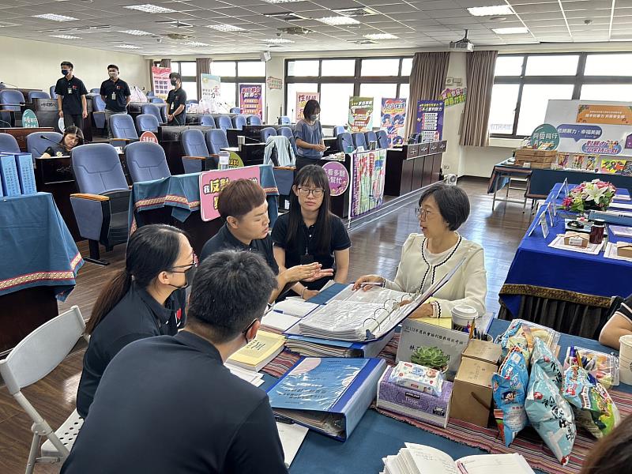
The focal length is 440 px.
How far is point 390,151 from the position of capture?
7.30 metres

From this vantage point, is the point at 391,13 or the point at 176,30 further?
the point at 176,30

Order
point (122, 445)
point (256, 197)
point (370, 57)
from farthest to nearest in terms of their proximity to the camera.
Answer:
point (370, 57)
point (256, 197)
point (122, 445)

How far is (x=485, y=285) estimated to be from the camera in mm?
1824

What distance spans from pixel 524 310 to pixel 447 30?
7.09 meters

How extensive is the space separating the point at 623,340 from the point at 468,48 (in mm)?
7589

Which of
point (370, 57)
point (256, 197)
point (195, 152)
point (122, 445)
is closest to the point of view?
point (122, 445)

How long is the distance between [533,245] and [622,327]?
1.22 meters

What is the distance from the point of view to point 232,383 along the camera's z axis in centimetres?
79

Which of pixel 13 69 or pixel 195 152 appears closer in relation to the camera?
pixel 195 152

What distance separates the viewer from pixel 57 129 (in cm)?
801

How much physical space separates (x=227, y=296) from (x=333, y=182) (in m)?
4.64

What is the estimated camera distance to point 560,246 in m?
2.68

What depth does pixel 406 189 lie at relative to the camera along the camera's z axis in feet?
25.2

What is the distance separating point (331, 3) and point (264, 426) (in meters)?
6.77

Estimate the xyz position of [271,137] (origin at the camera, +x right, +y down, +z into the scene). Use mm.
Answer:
(-590, -1310, 5777)

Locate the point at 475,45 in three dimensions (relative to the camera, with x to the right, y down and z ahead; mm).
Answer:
(3560, -4284, 9781)

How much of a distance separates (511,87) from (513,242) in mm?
6078

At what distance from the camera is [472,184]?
33.4 ft

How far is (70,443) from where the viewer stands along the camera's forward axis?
4.60ft

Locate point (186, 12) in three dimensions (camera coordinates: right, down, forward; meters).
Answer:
(-2.24, -3.87, 7.54)

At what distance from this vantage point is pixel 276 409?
107 centimetres

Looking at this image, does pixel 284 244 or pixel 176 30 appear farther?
pixel 176 30
